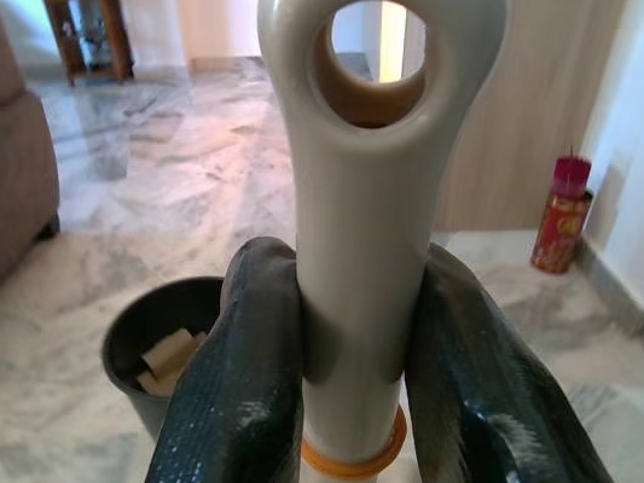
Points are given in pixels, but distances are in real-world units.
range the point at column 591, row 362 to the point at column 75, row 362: 1.105 meters
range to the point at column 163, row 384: 0.870 meters
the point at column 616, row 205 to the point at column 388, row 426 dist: 1.244 meters
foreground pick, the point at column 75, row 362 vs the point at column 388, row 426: The point at column 388, row 426
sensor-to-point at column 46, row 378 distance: 1.034 meters
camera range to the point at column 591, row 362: 1.045 meters
